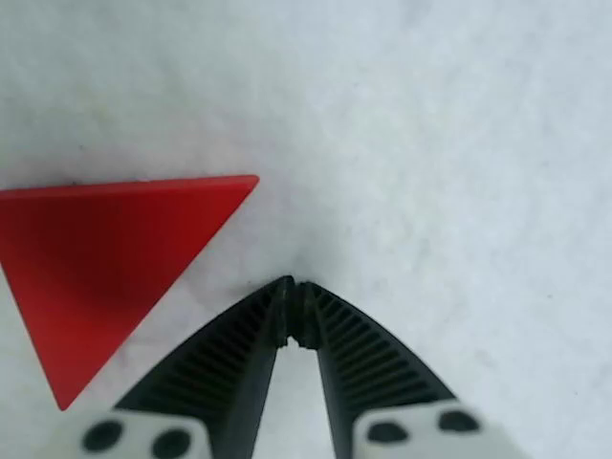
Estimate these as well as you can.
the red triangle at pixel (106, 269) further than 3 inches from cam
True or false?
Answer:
True
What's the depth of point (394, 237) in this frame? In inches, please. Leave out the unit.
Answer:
4.3
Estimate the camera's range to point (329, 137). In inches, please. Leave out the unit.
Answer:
3.9
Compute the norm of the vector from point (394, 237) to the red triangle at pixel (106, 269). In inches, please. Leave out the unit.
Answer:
3.0
